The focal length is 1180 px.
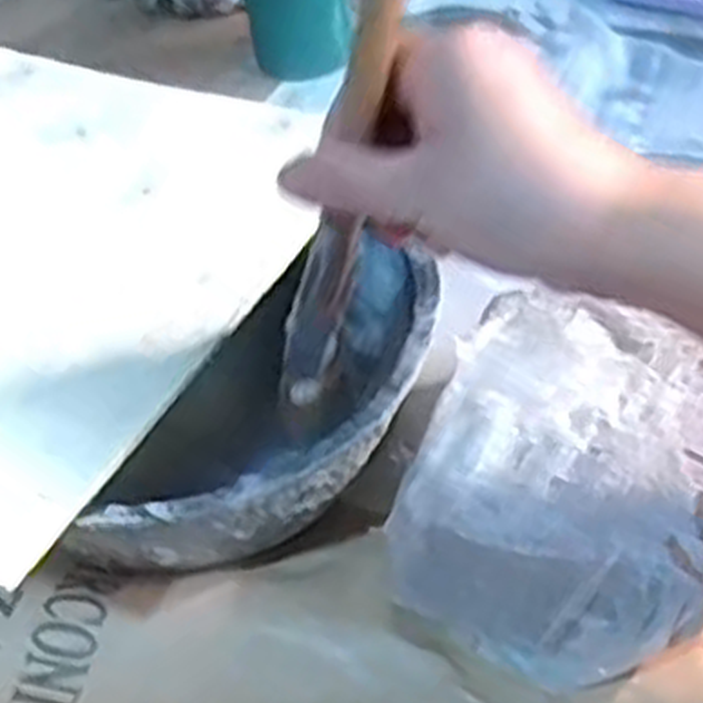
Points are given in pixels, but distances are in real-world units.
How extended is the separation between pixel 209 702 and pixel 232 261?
0.18 m

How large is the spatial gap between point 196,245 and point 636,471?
8.39 inches

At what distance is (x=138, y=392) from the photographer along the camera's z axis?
44.3 centimetres

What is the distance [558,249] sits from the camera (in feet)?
1.20

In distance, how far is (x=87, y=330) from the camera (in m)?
0.48

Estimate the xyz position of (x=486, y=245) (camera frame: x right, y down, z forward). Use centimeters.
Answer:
(4.3, -3.3, 37.1)

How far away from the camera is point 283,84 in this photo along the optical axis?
75.7cm

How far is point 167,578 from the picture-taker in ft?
1.53

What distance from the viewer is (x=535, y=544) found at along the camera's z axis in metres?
0.40

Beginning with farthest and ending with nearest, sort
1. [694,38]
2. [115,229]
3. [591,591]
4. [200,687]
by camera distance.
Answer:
[694,38], [115,229], [200,687], [591,591]

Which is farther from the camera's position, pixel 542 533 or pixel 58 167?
pixel 58 167

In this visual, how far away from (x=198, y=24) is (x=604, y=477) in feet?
1.75

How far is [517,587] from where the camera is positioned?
407 millimetres

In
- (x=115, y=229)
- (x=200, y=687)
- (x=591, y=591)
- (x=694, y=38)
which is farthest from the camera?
(x=694, y=38)

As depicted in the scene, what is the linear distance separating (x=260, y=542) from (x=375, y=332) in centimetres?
11.5

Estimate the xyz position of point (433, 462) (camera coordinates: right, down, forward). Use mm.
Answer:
(30, 41, 429)

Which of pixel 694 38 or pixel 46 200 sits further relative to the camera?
pixel 694 38

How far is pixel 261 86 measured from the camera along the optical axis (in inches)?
30.16

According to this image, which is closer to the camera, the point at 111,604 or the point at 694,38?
the point at 111,604

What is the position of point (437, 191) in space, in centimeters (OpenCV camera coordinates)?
(2.7, -5.0, 36.9)

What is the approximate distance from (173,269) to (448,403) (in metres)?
0.14

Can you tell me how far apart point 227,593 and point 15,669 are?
8.6 centimetres

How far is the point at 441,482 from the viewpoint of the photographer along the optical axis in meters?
0.42
